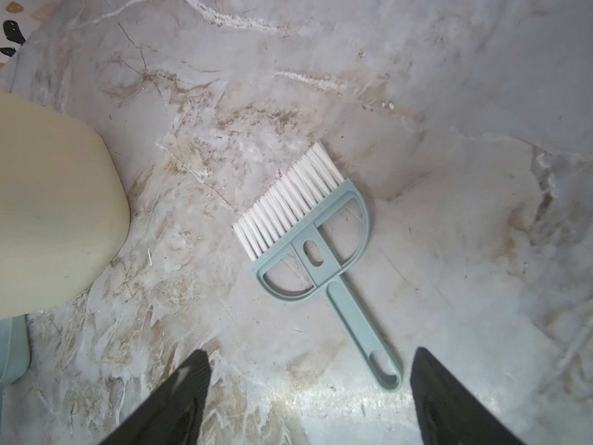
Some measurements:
Operator: How much more must the gripper move forward for its fingers to be level with the brush located at (306, 229)?
Robot: 4.4 inches
Operator: If the jaws kept going straight ahead, would they pass within 0.8 inches of the brush located at (306, 229)?
Robot: yes
